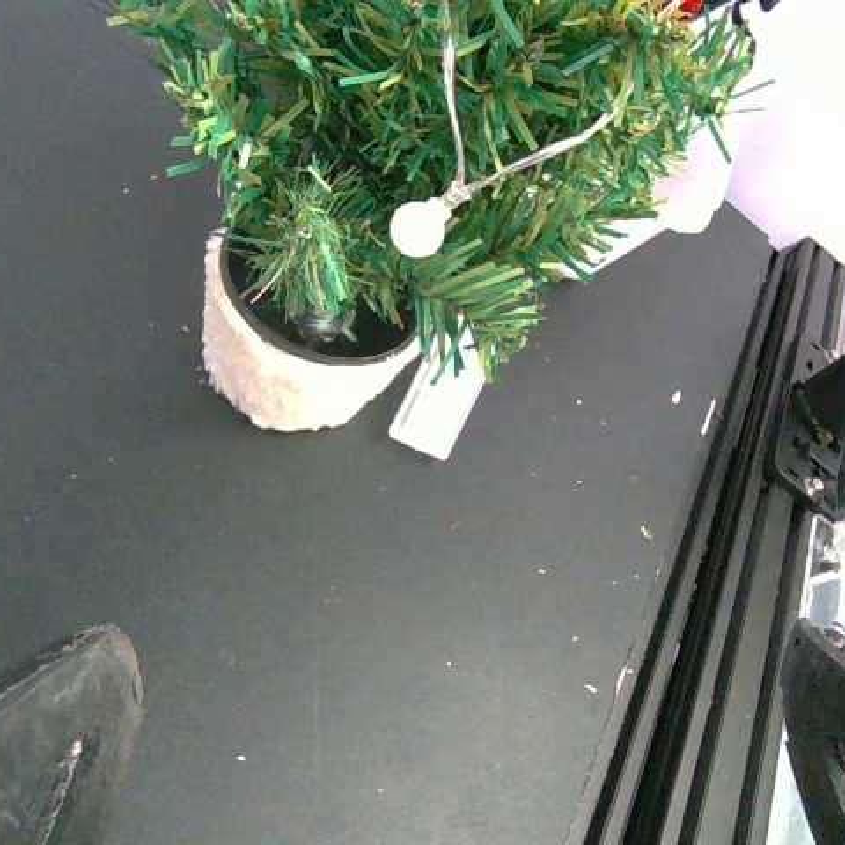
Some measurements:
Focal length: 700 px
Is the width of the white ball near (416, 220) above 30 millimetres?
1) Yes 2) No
2
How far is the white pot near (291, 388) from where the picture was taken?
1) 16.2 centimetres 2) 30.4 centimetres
2
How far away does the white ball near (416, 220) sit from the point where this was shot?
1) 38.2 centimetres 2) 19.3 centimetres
2
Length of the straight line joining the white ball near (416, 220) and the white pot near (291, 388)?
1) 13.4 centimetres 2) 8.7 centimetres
1
